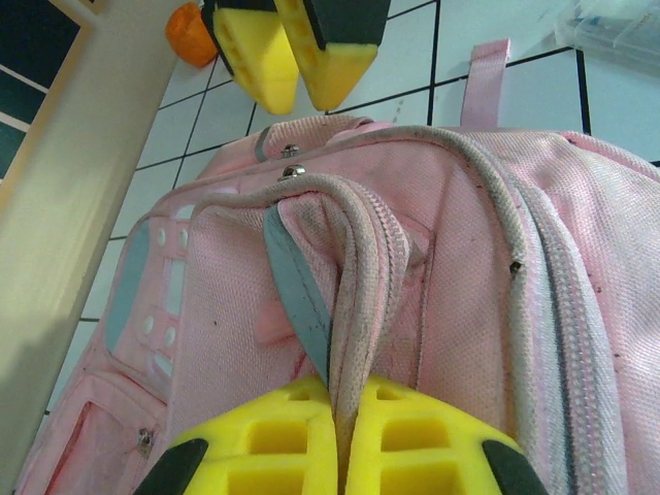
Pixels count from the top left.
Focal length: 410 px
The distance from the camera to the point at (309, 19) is 17.4 centimetres.
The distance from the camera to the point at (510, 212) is 9.9 centimetres.
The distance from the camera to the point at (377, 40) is 19.5 centimetres.
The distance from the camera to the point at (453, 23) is 33.7 centimetres.
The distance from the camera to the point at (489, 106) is 28.7 centimetres.
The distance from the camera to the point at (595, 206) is 10.8 centimetres.
